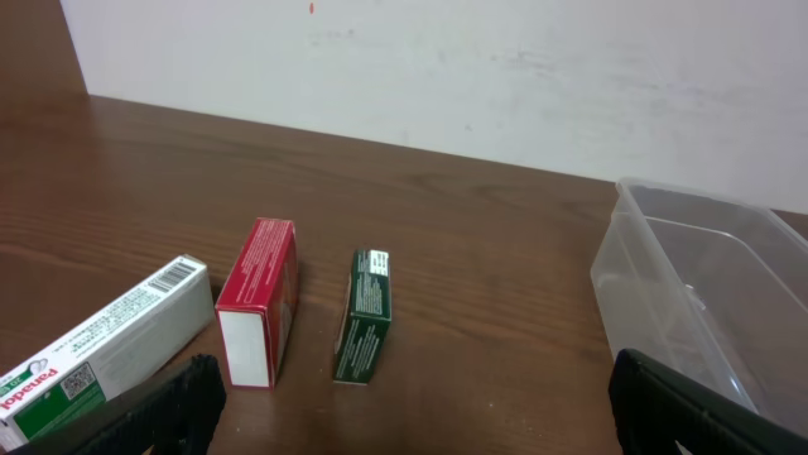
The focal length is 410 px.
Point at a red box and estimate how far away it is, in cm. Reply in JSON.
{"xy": [256, 305], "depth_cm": 22.2}
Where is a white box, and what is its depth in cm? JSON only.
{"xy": [110, 353], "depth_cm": 21.8}
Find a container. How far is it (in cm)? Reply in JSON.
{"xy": [700, 269], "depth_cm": 38.9}
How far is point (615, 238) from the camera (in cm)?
34.9
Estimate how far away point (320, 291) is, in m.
0.339
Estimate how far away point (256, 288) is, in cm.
23.2
